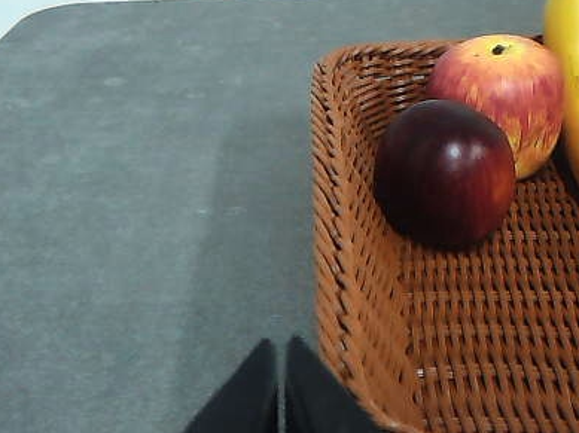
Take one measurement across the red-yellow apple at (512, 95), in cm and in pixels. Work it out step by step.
Actual size ≈ 7.0 cm
Edges: (456, 43), (558, 137)
Size in pixels = √((558 - 456)² + (137 - 43)²) = 139 px
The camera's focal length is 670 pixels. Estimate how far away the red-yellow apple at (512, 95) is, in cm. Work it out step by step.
Depth = focal length · actual size / size in pixels = 670 · 7.0 / 139 = 33.7 cm
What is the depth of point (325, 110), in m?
0.334
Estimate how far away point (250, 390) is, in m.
0.100
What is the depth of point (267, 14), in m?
0.662
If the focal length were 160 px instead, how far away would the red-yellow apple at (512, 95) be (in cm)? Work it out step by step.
Depth = focal length · actual size / size in pixels = 160 · 7.0 / 139 = 8.1 cm
